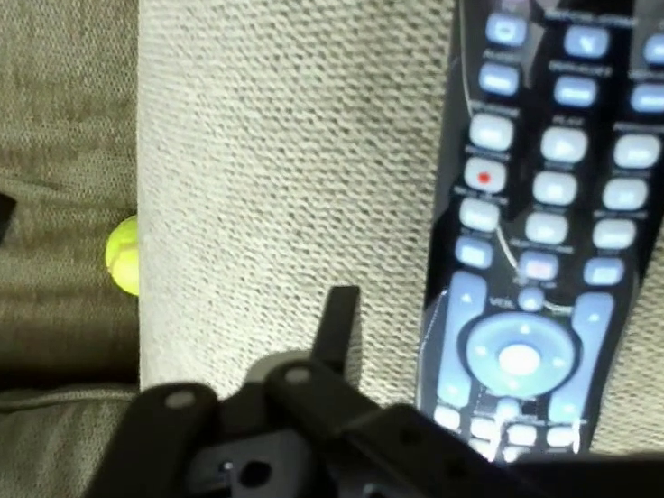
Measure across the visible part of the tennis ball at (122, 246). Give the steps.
Physical size ≈ 5.0 cm
Endpoints: (122, 222), (122, 289)
Size in pixels = 289 − 222 = 67 px
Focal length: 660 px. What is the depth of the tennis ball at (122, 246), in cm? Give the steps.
Distance = focal length × physical size / size in pixels = 660 × 5.0 / 67 = 49.3 cm
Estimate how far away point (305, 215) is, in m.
0.191
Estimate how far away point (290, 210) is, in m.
0.193
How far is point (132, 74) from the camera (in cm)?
45.1
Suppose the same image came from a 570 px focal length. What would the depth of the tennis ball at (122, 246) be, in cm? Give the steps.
Distance = focal length × physical size / size in pixels = 570 × 5.0 / 67 = 42.5 cm
